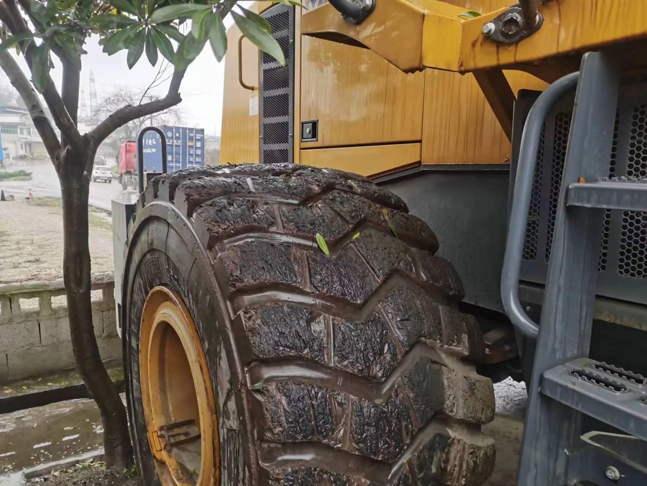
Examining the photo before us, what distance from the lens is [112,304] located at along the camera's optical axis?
4.57 m

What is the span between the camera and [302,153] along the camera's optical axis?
254cm

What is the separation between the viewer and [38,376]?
14.3 ft

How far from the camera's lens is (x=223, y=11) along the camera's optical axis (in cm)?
107

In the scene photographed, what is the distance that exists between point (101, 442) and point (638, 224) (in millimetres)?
3524

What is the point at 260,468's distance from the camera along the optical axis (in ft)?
3.59

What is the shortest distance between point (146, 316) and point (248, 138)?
5.17 ft

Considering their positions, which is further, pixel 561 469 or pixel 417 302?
pixel 417 302

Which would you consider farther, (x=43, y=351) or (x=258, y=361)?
(x=43, y=351)

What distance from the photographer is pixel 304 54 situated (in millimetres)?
2480

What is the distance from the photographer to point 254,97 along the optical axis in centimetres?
301

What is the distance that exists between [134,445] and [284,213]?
1428 millimetres

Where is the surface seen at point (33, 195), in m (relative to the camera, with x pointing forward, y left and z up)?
(17.02, 9.08, 1.49)

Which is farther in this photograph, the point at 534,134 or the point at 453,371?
the point at 453,371

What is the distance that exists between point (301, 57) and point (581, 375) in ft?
6.49

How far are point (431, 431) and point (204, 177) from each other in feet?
2.89

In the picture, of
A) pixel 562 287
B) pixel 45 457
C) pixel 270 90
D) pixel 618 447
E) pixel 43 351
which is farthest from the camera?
pixel 43 351

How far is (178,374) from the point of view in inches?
75.9

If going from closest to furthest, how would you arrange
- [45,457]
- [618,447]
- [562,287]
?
1. [562,287]
2. [618,447]
3. [45,457]

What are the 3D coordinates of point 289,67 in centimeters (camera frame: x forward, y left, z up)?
(261, 16, 84)

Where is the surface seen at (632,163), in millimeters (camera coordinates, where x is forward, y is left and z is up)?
(1091, -622, 159)

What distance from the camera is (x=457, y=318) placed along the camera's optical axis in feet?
4.43

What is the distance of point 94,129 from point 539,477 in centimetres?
259
